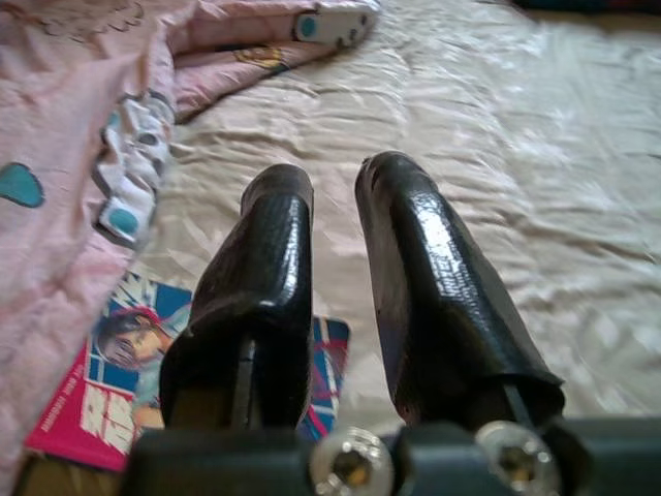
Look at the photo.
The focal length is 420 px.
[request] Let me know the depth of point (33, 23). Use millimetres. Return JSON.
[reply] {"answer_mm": 638}
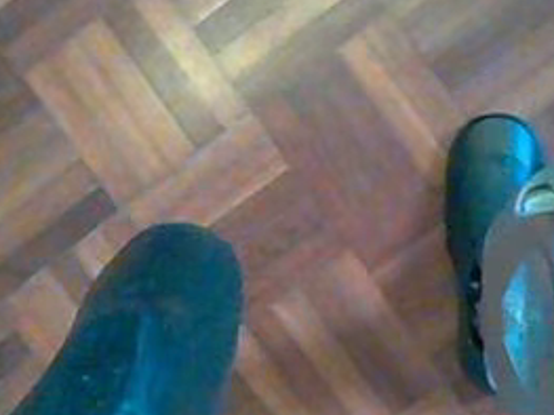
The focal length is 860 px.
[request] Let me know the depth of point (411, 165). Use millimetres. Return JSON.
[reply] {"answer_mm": 633}
